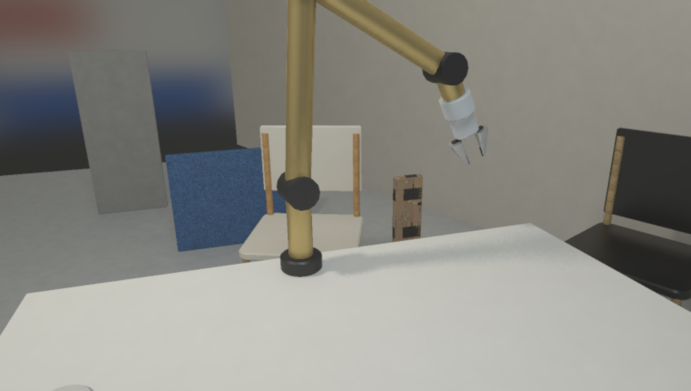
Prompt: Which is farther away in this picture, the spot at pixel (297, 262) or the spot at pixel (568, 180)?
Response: the spot at pixel (568, 180)

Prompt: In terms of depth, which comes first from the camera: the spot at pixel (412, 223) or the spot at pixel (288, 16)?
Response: the spot at pixel (288, 16)

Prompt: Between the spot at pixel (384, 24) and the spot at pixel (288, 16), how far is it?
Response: 196 mm

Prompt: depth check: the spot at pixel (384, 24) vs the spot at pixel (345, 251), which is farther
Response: the spot at pixel (345, 251)

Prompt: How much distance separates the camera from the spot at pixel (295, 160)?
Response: 1003 mm

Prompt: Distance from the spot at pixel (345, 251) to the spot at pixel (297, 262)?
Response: 167 mm

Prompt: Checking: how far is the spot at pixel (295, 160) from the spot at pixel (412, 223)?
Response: 1344 mm

